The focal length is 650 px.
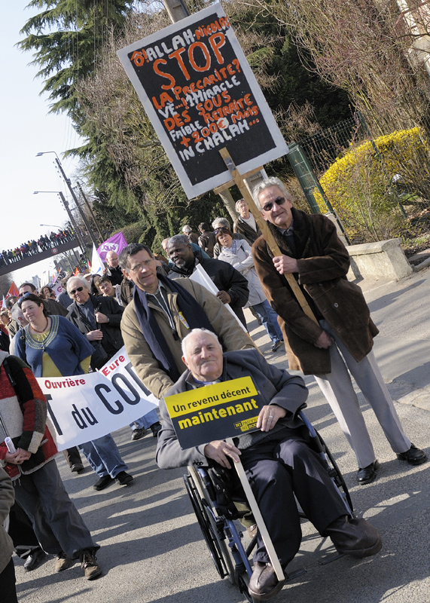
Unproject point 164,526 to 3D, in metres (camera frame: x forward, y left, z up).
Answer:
(5.41, 0.42, -1.87)

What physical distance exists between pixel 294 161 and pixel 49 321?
8461 millimetres

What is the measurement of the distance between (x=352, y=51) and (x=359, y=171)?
10.3 ft

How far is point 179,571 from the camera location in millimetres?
4500

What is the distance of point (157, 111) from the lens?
5.11 metres

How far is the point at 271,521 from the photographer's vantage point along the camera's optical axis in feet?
11.2

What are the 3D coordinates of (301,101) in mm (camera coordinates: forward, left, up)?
(24562, -3261, 7529)

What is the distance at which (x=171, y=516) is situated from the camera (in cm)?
555

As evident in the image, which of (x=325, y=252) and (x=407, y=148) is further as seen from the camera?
(x=407, y=148)

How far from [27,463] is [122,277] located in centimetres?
693

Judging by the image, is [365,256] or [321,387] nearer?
[321,387]

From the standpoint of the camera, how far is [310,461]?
3.56 metres

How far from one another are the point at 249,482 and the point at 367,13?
35.5ft

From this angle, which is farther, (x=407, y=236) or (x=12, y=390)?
(x=407, y=236)

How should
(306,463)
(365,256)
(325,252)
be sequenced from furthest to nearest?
(365,256) > (325,252) > (306,463)

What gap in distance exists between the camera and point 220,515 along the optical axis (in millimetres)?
3580

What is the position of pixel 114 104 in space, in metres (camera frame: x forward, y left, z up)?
(25.28, 3.91, 7.63)

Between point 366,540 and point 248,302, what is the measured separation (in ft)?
20.0

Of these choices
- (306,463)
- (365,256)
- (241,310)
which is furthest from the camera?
(365,256)

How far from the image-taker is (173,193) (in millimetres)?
26828

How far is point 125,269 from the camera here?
15.0ft

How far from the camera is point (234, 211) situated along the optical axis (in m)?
21.5

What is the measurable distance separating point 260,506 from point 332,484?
1.32 feet
